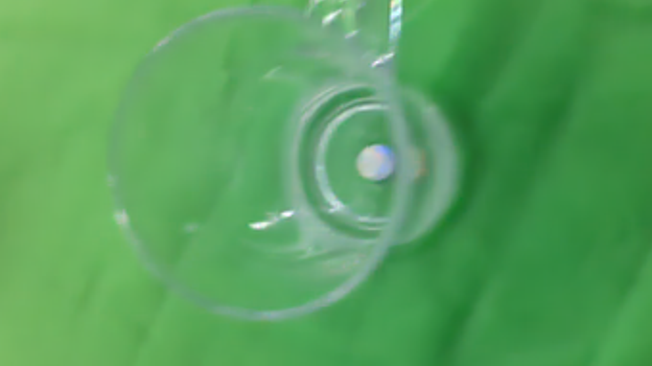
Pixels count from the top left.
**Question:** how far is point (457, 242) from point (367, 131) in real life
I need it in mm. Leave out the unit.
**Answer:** 62

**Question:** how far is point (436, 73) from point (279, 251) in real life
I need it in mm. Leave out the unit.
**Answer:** 105

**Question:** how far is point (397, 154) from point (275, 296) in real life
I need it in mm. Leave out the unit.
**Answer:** 84

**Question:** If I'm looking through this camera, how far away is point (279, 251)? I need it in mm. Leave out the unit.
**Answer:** 390

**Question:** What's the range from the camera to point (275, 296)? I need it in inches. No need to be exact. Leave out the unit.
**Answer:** 15

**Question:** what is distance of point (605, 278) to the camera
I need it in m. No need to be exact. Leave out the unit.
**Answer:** 0.35

